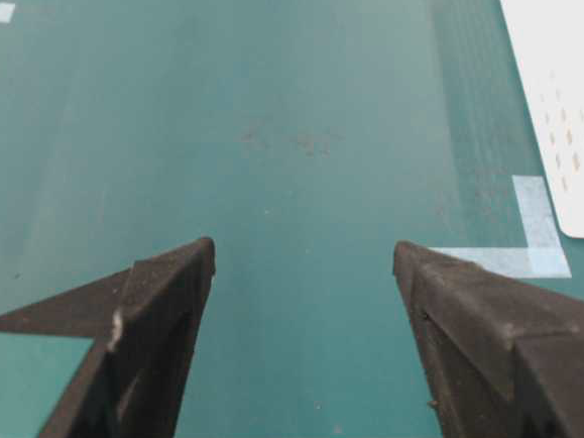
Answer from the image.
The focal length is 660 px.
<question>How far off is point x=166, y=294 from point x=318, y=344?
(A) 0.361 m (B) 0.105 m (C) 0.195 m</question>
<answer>(C)</answer>
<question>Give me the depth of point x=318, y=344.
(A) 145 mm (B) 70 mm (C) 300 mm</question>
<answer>(C)</answer>
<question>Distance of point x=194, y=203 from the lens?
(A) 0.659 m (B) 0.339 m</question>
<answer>(B)</answer>
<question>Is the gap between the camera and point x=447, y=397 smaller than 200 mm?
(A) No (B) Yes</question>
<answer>(B)</answer>
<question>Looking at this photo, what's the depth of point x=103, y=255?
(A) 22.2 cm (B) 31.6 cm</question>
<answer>(B)</answer>
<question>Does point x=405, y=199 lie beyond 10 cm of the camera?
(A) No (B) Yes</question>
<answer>(B)</answer>
